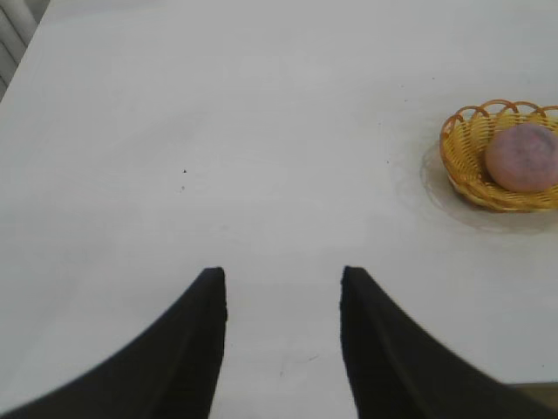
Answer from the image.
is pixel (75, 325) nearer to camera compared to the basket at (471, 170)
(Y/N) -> Y
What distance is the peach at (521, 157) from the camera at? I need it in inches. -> 14.9 inches
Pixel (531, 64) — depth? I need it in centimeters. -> 53.1 centimeters
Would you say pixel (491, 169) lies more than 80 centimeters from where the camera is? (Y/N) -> N
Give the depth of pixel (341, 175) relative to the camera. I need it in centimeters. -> 42.5 centimeters
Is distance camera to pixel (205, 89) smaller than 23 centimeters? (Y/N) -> N
